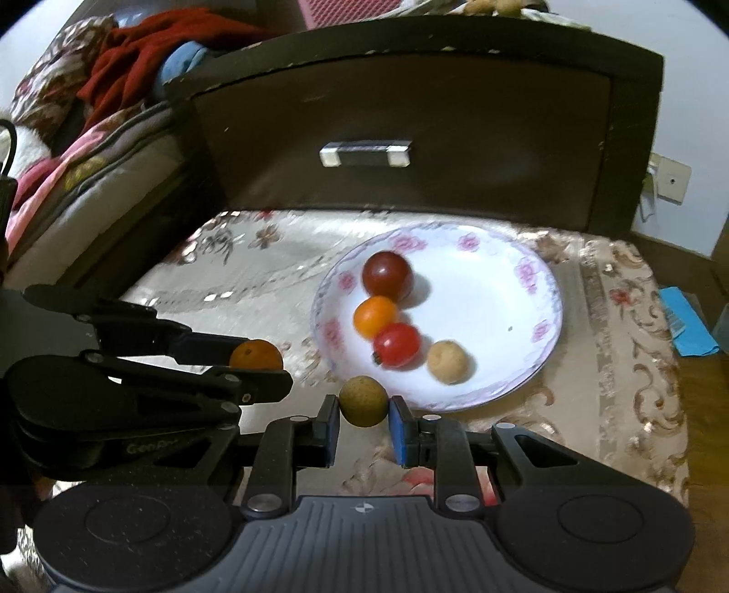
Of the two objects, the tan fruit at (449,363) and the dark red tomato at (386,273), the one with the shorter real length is the tan fruit.
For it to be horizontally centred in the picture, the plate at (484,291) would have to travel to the left.
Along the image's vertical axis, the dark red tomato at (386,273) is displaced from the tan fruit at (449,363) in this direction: up.
